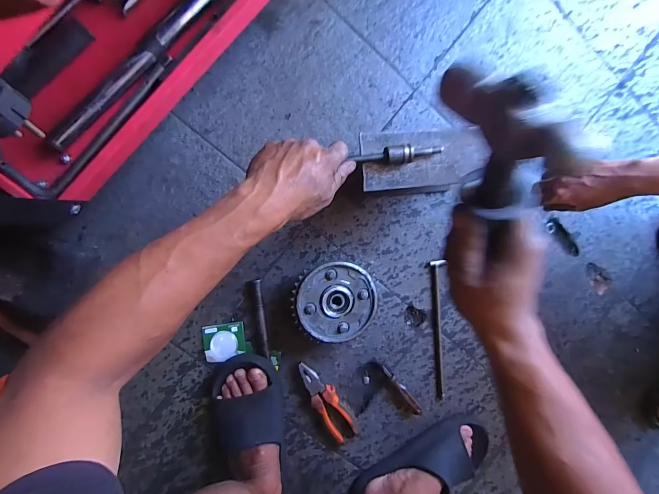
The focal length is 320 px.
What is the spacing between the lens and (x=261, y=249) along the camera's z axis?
54.3cm

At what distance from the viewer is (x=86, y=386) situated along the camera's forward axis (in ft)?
0.806

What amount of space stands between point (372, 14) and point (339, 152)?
33.6 centimetres

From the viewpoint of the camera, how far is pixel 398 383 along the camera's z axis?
0.591 metres

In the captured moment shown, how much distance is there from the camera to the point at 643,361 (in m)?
0.662

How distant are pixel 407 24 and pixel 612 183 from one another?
0.407m

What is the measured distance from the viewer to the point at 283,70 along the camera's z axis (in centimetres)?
52.6

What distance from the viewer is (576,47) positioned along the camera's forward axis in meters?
0.595

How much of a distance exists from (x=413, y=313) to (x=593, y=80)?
0.550 m

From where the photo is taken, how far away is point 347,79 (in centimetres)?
54.1

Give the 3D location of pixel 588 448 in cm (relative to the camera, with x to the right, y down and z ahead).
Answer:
(21.6, 16.8, 26.8)

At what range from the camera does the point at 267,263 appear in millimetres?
551

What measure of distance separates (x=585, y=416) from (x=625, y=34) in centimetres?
72.6

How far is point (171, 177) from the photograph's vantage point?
0.514 meters

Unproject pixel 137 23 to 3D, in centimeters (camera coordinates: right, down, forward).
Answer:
(-26.2, -30.5, 43.8)

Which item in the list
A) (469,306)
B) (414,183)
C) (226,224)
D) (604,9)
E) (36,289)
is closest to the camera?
(469,306)

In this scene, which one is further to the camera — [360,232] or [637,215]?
[637,215]

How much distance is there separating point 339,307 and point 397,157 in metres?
0.249

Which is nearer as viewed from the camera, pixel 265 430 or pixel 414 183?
pixel 414 183

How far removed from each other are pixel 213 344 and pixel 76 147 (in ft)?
1.141

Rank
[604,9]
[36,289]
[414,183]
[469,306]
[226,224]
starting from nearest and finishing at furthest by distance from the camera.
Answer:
[469,306] < [226,224] < [414,183] < [36,289] < [604,9]

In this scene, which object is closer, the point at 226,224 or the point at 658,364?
the point at 226,224

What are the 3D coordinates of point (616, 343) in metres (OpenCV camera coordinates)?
(0.589, 0.198, 0.659)
